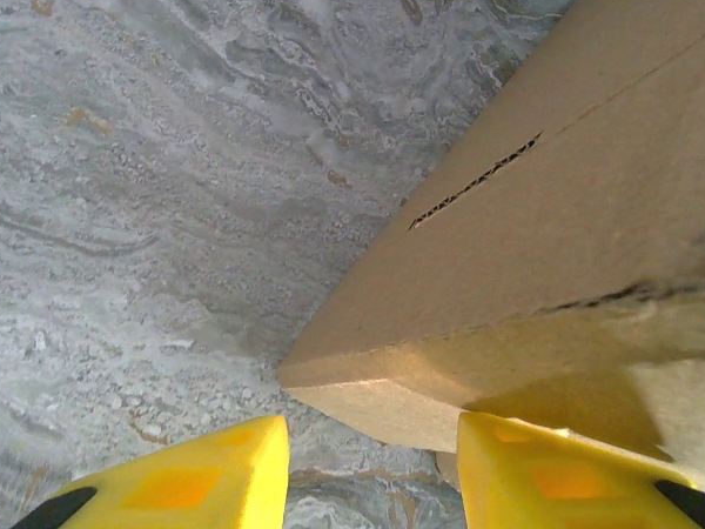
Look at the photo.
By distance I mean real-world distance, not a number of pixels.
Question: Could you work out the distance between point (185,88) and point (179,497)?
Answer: 16.1 centimetres

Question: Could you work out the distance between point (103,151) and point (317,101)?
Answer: 9.0 centimetres

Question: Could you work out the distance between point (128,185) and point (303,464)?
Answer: 12.0 centimetres

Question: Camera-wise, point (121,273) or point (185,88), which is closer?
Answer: Point (121,273)

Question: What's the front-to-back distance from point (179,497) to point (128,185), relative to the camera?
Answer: 9.6 centimetres

